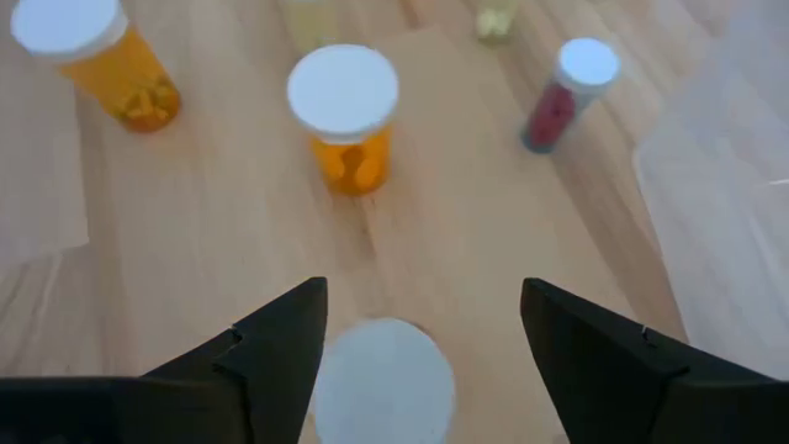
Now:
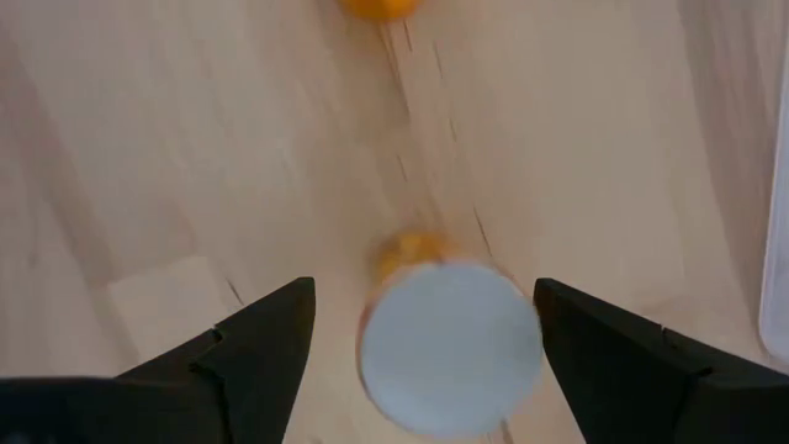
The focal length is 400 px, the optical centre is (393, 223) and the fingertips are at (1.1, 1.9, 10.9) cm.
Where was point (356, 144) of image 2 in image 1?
[335, 275]
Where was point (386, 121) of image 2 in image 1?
[358, 259]
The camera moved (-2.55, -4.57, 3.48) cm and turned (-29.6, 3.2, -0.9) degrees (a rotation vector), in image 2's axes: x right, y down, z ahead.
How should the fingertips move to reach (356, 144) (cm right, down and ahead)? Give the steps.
Same point in image 1: (335, 275)
Lens distortion: small
Corrected for the turn = (335, 275) rotated by (29.6, -3.2, 0.9) degrees = (307, 58)
Disparity in y = 58 − 144 = -86 px
Pixels from centre = 58 − 223 = -165 px
Depth = (focal length × move down − pixels from centre × move ahead) / disparity = (400 × (-4.57) − (-165) × 3.48) / (-86) = (-1828 − (-574.2)) / (-86) = -1253.8 / (-86) = 14.6 cm
Right of the camera = (x − centre x) × depth / focal length = (356 − 393) × 14.6 / 400 = -1.4 cm
Down from the camera = (y − centre y) × depth / focal length = (144 − 223) × 14.6 / 400 = -2.9 cm
From the fingertips = (right, down, depth) − fingertips = (-1.4, -2.9, 14.6) − (1.1, 1.9, 10.9) = (-2.5, -4.8, 3.7) cm
Is that point where the fingertips would close? no
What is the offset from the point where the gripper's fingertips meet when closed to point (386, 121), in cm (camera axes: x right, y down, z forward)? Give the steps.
Same point in image 1: (358, 259)
Lens distortion: small
Corrected for the turn = (358, 259) rotated by (29.6, -3.2, 0.9) degrees = (332, 40)
Disparity in y = 40 − 121 = -81 px
Pixels from centre = 40 − 223 = -183 px
Depth = (focal length × move down − pixels from centre × move ahead) / disparity = (400 × (-4.57) − (-183) × 3.48) / (-81) = (-1828 − (-636.84)) / (-81) = -1191.16 / (-81) = 14.7 cm
Right of the camera = (x − centre x) × depth / focal length = (386 − 393) × 14.7 / 400 = -0.3 cm
Down from the camera = (y − centre y) × depth / focal length = (121 − 223) × 14.7 / 400 = -3.7 cm
From the fingertips = (right, down, depth) − fingertips = (-0.3, -3.7, 14.7) − (1.1, 1.9, 10.9) = (-1.4, -5.6, 3.8) cm
Is that point where the fingertips would close? no
